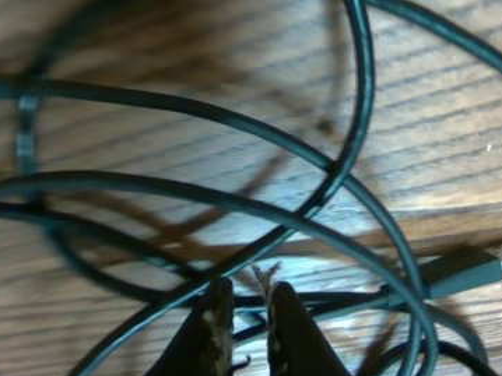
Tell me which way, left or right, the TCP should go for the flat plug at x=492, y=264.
right
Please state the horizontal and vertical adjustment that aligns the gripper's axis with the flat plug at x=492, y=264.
right: 8.0 centimeters and down: 3.1 centimeters
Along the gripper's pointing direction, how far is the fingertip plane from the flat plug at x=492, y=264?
4.6 centimeters
